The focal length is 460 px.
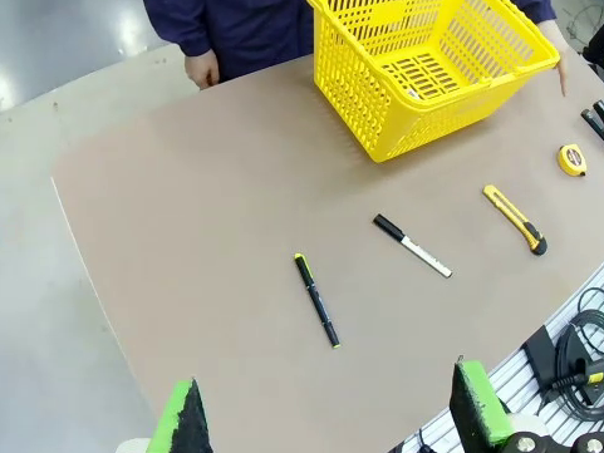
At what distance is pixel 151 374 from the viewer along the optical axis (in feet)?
1.67

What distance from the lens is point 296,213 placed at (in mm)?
633

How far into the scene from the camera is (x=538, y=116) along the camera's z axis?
81.9cm

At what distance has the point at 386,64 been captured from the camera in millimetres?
785

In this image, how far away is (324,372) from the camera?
0.55 metres

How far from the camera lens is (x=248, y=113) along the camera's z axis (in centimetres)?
69.5

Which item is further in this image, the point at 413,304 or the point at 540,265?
the point at 540,265

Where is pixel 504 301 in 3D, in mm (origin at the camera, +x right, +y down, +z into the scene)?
(302, 110, 627)

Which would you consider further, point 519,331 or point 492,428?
point 519,331

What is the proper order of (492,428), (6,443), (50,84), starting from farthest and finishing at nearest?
(50,84) > (6,443) > (492,428)

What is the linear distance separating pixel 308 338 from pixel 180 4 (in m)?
0.58

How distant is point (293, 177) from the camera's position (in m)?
0.66

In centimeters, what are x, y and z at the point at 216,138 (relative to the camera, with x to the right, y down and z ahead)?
(-12.8, -13.2, 66.7)

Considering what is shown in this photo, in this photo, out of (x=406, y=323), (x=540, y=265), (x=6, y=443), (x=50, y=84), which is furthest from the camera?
(x=50, y=84)

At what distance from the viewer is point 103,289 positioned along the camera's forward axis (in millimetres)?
545

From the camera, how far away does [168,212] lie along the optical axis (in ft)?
1.98

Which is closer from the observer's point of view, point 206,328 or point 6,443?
point 206,328

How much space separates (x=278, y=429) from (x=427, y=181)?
430mm

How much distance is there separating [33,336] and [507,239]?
1.40 meters

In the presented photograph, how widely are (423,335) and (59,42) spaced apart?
6.890ft

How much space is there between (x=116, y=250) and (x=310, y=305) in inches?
10.52

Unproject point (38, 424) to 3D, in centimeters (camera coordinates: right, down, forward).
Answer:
(-83.3, 62.1, 117.2)

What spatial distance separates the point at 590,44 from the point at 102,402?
10.708 ft
